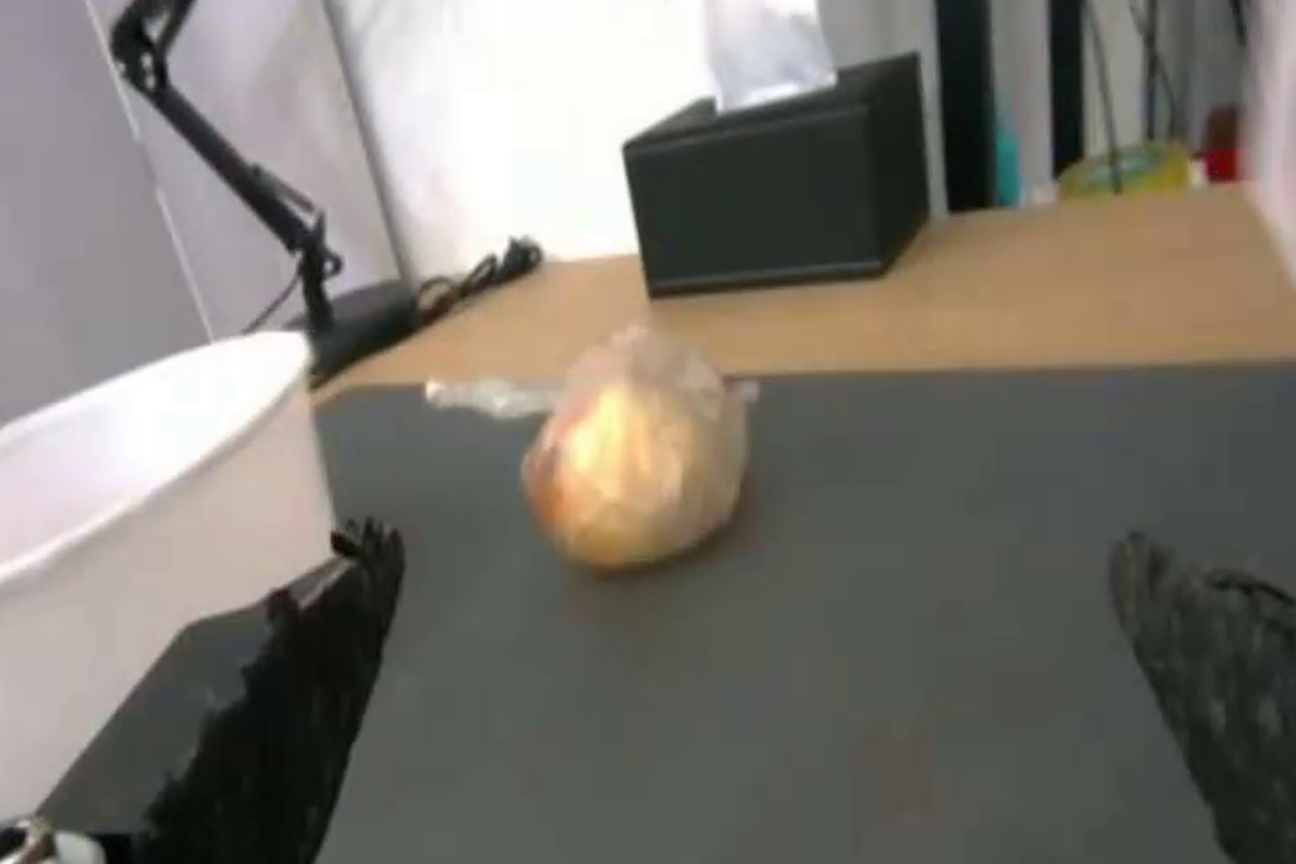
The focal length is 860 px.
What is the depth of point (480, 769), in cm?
32.4
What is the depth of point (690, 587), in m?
0.37
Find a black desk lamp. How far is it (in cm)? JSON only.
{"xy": [347, 325], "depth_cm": 80.1}
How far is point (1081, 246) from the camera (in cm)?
55.4
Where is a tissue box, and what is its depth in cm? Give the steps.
Pixel: (796, 189)
Edges: (633, 210), (925, 159)
Size in pixels = sqrt((925 - 633)^2 + (210 - 159)^2) = 296 px
Physical size: about 22.3 cm
Distance from the camera = focal length * physical size / size in pixels = 860 * 22.3 / 296 = 64.8 cm
